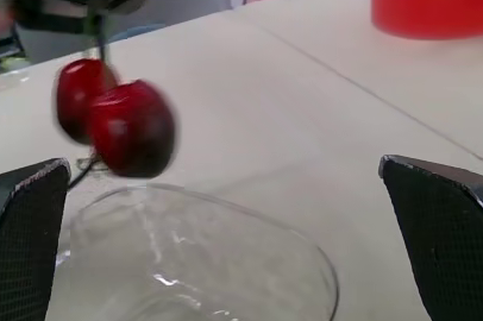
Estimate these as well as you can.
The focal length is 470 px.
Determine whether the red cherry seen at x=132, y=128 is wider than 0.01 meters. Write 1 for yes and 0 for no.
1

